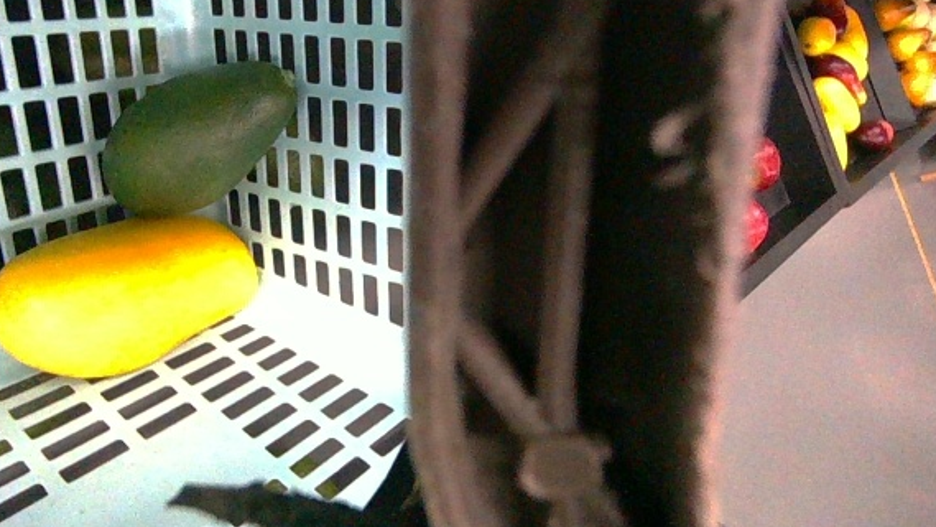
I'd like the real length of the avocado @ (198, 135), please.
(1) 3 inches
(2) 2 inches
(1) 3 inches
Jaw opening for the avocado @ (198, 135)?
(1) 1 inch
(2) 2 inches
(2) 2 inches
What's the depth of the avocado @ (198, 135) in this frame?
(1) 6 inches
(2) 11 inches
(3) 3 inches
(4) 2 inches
(2) 11 inches
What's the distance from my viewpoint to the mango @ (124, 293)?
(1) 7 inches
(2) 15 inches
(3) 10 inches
(3) 10 inches
